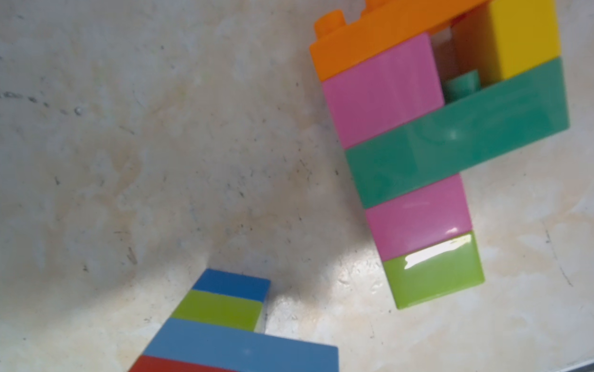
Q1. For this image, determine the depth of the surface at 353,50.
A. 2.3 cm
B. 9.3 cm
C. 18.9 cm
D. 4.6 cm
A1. B

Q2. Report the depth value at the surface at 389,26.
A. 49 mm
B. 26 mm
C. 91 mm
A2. C

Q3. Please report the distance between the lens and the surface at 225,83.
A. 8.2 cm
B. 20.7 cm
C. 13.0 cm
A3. C

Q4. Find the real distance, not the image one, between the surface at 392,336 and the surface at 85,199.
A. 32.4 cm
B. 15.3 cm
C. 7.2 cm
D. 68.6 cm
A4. B

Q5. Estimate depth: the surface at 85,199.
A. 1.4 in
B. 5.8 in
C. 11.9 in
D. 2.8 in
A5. B

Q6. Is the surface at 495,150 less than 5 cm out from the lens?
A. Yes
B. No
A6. B

